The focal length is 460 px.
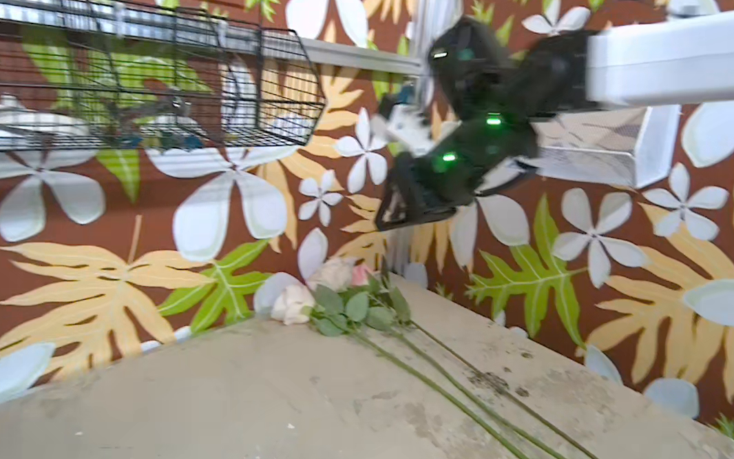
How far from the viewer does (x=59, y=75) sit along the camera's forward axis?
0.515 meters

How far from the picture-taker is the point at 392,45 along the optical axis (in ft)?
2.773

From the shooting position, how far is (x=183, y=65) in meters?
0.598

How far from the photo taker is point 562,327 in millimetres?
772

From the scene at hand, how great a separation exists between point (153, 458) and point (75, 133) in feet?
0.969

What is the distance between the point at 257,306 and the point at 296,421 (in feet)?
0.961

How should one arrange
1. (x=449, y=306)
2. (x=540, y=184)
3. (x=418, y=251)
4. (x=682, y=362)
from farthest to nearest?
(x=418, y=251) > (x=449, y=306) > (x=540, y=184) > (x=682, y=362)

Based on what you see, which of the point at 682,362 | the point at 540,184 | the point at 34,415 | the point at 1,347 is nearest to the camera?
the point at 34,415

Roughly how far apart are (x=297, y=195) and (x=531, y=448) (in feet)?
1.637

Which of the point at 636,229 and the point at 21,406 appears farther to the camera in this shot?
the point at 636,229

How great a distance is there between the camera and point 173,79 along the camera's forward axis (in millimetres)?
594

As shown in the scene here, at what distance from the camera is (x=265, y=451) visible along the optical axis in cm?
48.5

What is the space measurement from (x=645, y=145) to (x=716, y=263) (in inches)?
7.96

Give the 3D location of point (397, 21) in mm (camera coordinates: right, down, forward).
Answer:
(58, -352, 840)

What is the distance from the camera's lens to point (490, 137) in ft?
1.404

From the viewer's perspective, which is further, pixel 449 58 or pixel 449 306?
pixel 449 306

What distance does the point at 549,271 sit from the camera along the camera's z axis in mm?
774

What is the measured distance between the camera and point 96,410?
52.2 centimetres

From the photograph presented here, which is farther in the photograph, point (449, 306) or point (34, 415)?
point (449, 306)

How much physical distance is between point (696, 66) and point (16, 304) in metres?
0.696

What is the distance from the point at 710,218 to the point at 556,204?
0.701 ft

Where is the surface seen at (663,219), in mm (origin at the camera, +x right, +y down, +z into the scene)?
(422, -13, 632)

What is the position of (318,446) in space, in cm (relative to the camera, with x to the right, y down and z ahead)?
(-5.0, 21.7, 49.5)
